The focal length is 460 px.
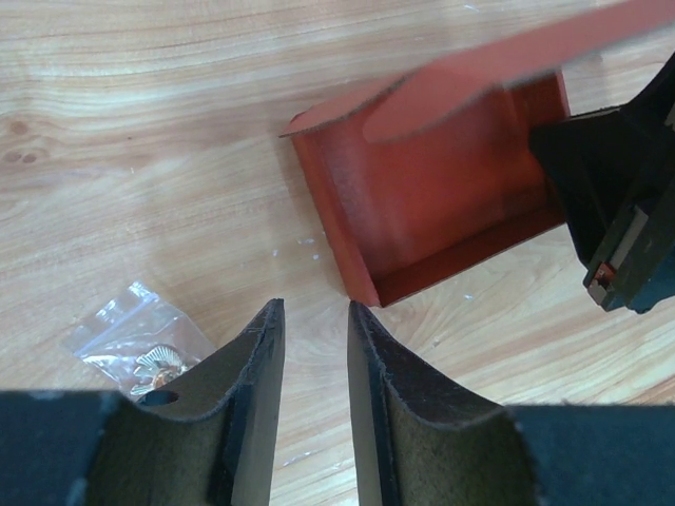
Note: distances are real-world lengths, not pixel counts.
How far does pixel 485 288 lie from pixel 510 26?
131 millimetres

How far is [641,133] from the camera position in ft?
0.484

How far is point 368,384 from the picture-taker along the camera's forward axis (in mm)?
87

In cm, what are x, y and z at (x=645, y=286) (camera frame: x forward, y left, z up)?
(15.0, -10.0, -1.1)

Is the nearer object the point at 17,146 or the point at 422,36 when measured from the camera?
the point at 17,146

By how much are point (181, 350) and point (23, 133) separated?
0.100 meters

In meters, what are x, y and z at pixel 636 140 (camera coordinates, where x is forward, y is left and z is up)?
(0.165, -0.106, 0.040)

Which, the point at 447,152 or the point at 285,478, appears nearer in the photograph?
the point at 285,478

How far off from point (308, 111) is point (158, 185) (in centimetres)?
7.0

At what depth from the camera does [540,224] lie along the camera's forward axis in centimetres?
22.7

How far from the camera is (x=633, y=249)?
0.150 metres

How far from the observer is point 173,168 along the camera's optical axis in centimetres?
17.8

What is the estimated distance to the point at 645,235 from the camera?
0.469 feet

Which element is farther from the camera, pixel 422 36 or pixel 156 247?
pixel 422 36

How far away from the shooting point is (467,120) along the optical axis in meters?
0.222

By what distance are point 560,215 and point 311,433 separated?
0.159 m

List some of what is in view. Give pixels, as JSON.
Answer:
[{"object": "small clear plastic bag", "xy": [139, 347]}]

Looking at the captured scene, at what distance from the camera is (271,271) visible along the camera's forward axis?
0.194 m
